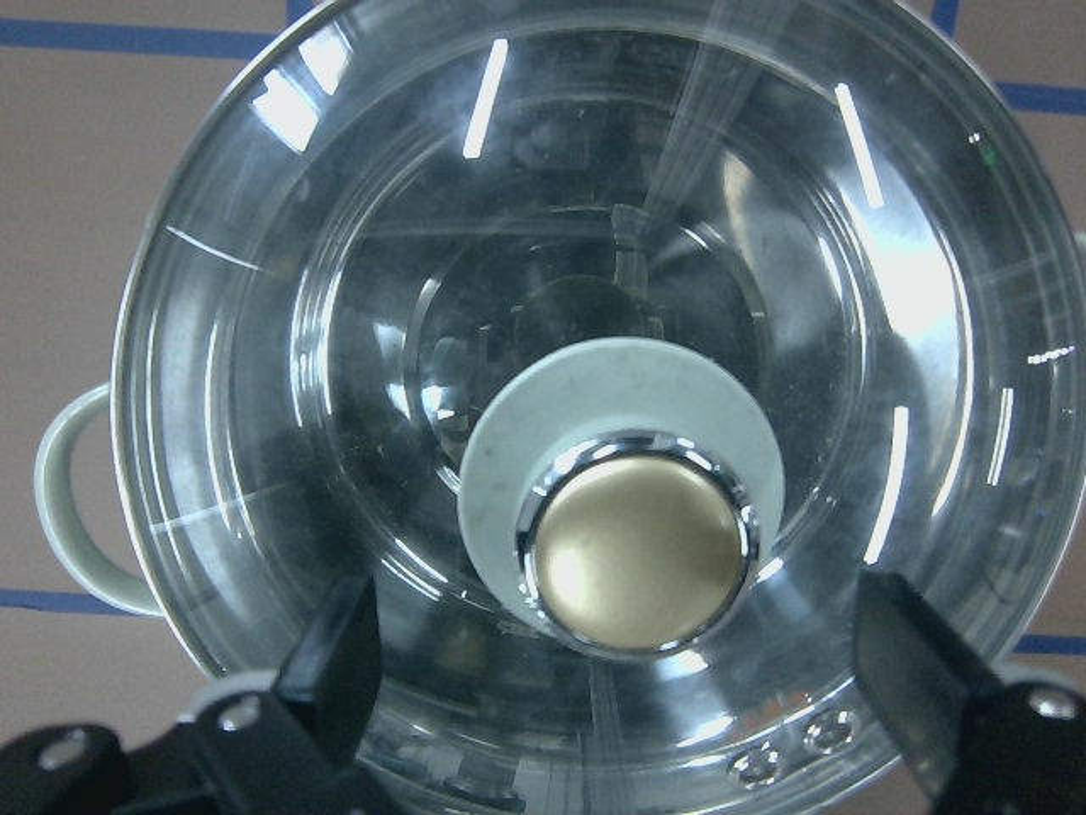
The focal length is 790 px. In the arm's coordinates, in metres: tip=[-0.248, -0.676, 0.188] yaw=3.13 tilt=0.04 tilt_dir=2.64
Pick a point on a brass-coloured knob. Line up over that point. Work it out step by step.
Brass-coloured knob: at (637, 552)
Spot straight below the gripper: (614, 597)
Gap right in the picture ≈ 0.003 m
Gap up in the picture ≈ 0.016 m
Picture right, in the arm's axes = (cos(yaw), sin(yaw)) = (cos(3.13), sin(3.13)) = (-1.000, 0.012)
Picture up, in the arm's axes = (-sin(yaw), cos(yaw)) = (-0.012, -1.000)
Move = gap right × picture right + gap up × picture up = 0.003 × (-1.000, 0.012) + 0.016 × (-0.012, -1.000) = (-0.003, -0.016) m
Goal = tip + move = (-0.248, -0.676) + (-0.003, -0.016) = (-0.251, -0.692) m
Length of the move = √((-0.003)² + (-0.016)²) = 0.016 m
Lined up already (within 0.02 m)? 0.016 < 0.02, so yes
